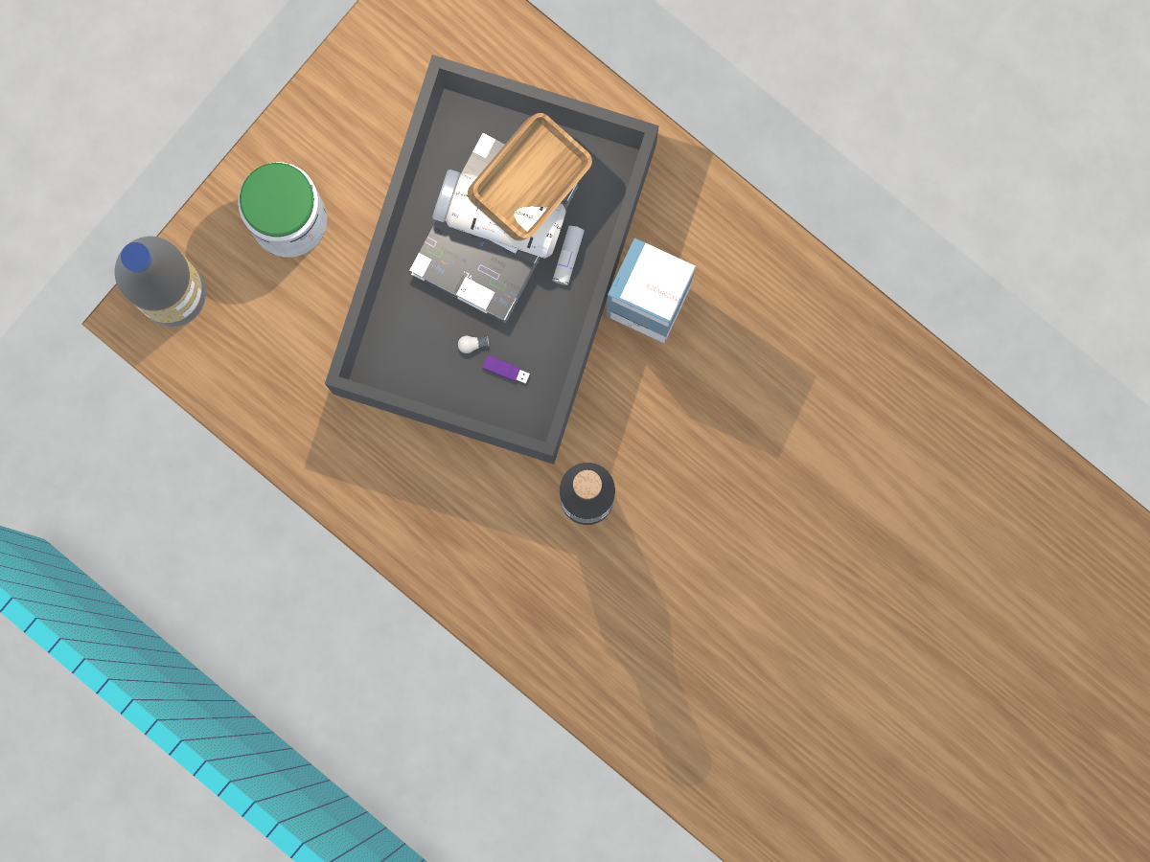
What's the camera's distance to the bottle near (160, 282)?
Answer: Approximately 3.41 meters.
I want to know how far the jar near (283, 209) is from the camera.
Answer: Approximately 3.49 meters.
distance from camera to the battery near (568, 255)?
Answer: Approximately 3.61 meters.
I want to know how far pixel (475, 124) is from the camera.
Answer: Approximately 3.64 meters.
So how far away from us is pixel (383, 309) in this picture?
Answer: Approximately 3.63 meters.
Which sits further from the lens, the USB stick near (505, 370) or pixel (143, 208)?
Answer: Pixel (143, 208).
